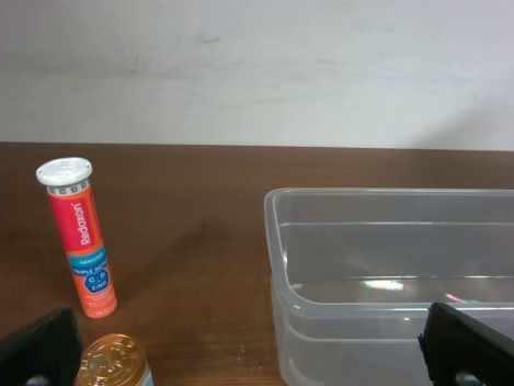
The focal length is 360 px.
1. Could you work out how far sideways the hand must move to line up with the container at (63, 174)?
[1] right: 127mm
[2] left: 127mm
[2] left: 127mm
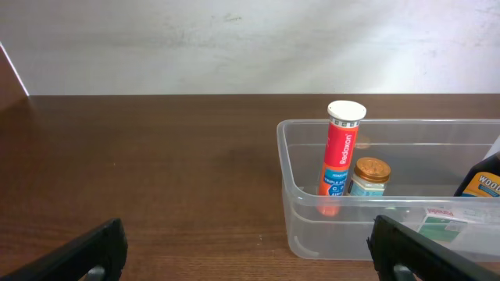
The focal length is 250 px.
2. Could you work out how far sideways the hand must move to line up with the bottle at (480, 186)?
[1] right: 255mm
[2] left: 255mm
[1] right: 255mm
